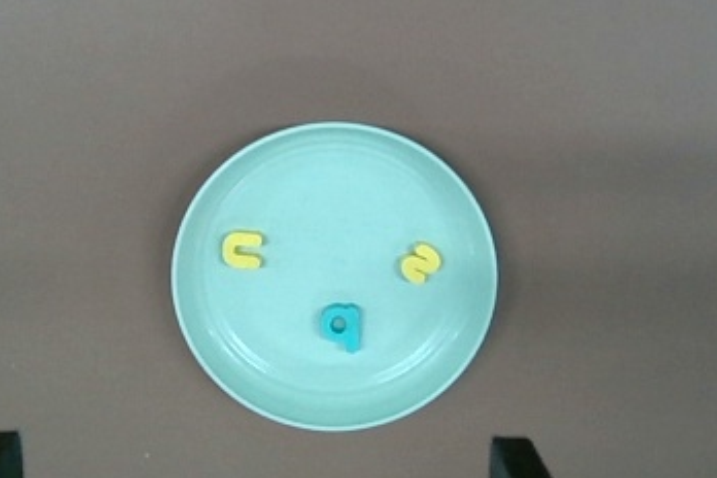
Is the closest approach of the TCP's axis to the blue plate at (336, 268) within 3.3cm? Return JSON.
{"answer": false}
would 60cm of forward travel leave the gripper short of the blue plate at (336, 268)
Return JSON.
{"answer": false}
